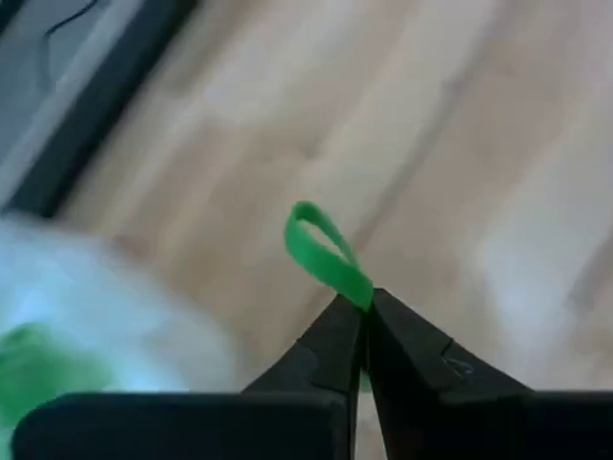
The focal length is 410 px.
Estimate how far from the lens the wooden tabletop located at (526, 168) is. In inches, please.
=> ~7.4 inches.
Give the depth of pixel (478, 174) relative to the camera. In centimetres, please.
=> ~19.1 centimetres.
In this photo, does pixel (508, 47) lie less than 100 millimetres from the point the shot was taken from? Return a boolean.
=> False
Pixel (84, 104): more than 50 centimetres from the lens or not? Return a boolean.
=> False
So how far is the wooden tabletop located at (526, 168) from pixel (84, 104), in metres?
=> ~0.219 metres.
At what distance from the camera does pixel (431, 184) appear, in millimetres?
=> ~194 millimetres.
